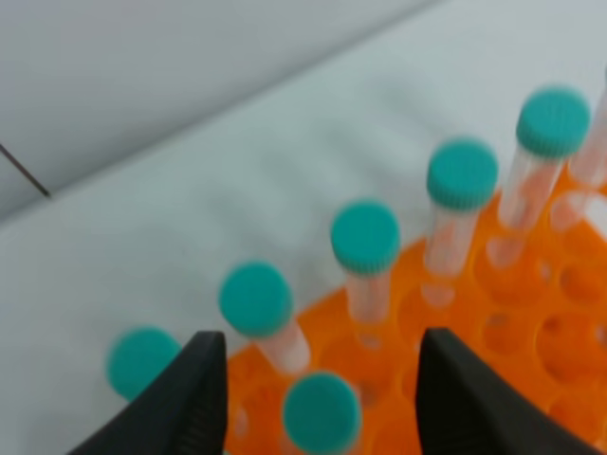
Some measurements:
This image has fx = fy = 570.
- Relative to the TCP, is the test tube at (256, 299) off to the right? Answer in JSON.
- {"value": false}
